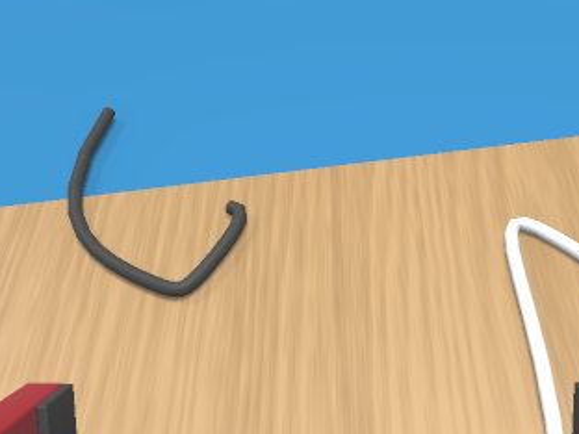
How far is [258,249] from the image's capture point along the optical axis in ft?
1.023

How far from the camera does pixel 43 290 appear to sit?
1.046 ft

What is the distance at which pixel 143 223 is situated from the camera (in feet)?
1.106

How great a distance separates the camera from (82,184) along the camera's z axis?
1.182ft

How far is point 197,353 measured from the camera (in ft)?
0.915

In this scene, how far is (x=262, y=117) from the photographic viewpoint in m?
0.380

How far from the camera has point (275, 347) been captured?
0.898 ft

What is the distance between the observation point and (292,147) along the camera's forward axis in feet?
1.176

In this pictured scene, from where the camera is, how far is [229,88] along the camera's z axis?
1.325ft
